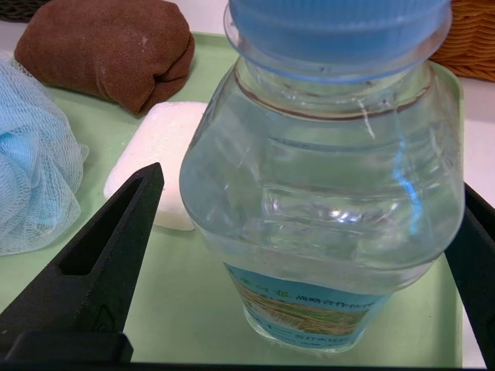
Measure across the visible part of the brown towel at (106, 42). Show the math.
Physical size ≈ 12.7 cm
Edge pixels: (32, 18), (188, 70)
Apparent size = √((188 − 32)² + (70 − 18)²) = 164 px
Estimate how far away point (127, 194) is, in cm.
10.0
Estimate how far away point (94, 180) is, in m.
0.232
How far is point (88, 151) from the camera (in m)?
0.248
